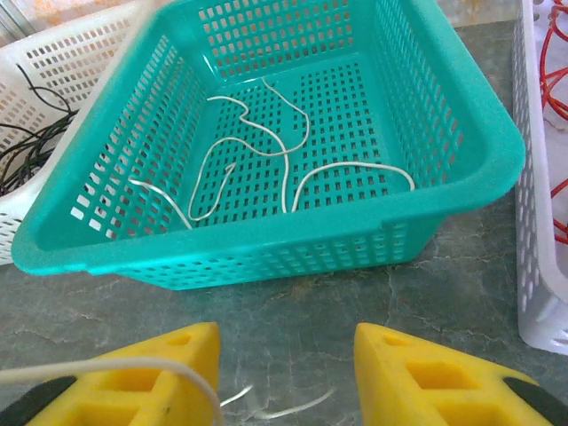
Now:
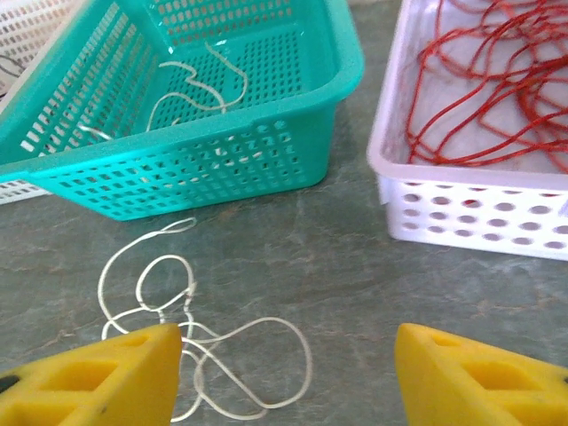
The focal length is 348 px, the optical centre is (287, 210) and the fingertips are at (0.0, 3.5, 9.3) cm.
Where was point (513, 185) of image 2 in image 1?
out of view
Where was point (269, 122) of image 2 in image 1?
[389, 223]
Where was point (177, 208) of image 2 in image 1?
[241, 280]
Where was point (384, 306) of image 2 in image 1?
out of view
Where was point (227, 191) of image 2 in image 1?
[306, 267]
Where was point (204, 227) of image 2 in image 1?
[274, 306]
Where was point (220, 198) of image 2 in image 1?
[295, 273]
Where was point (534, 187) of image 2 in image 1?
out of view
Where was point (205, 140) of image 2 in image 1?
[311, 242]
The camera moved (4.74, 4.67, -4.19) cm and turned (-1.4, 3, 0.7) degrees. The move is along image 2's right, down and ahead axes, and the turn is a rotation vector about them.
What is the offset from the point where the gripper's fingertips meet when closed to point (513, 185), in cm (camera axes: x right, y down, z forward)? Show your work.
Match in image 1: out of view, so can't triangulate
Depth ≈ 14.7 cm
Right of the camera ≈ 9.7 cm
Down from the camera ≈ -1.0 cm
Offset = (right, down, depth) − fingertips = (9.7, -1.0, 14.7) − (0.0, 3.5, 9.3) = (9.7, -4.5, 5.4) cm
Between the fingers? no
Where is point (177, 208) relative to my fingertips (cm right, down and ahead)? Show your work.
Match in image 1: (241, 280)
Lens distortion: small
With the camera's turn undone = (241, 280) rotated by (1.4, -3, -0.7) degrees = (223, 272)
Parallax in y = 272 − 208 = 64 px
Pixels from centre = 272 − 210 = 62 px
Depth = (focal length × move down − pixels from centre × move ahead) / parallax = (348 × 4.67 − 62 × (-4.19)) / 64 = (1625.16 − (-259.78)) / 64 = 1884.94 / 64 = 29.5 cm
Right of the camera = (x − centre x) × depth / focal length = (177 − 287) × 29.5 / 348 = -9.3 cm
Down from the camera = (y − centre y) × depth / focal length = (208 − 210) × 29.5 / 348 = -0.2 cm
Offset = (right, down, depth) − fingertips = (-9.3, -0.2, 29.5) − (0.0, 3.5, 9.3) = (-9.3, -3.7, 20.2) cm
Between the fingers? no
